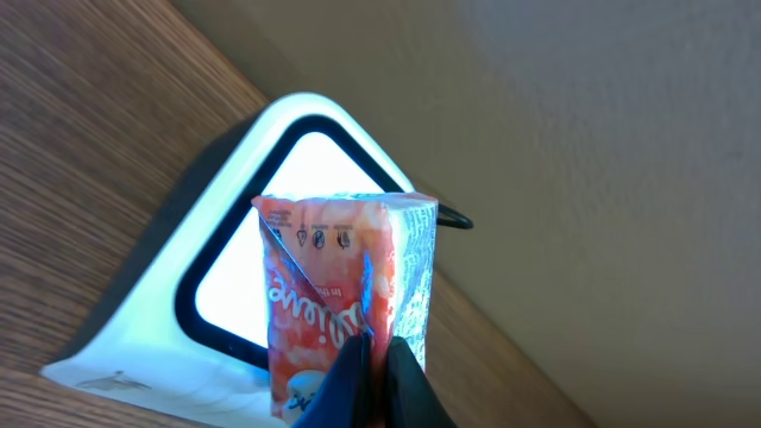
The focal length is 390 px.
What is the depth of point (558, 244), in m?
0.268
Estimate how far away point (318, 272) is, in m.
0.094
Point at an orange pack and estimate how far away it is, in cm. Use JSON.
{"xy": [350, 243], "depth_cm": 8.9}
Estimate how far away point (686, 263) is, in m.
0.241
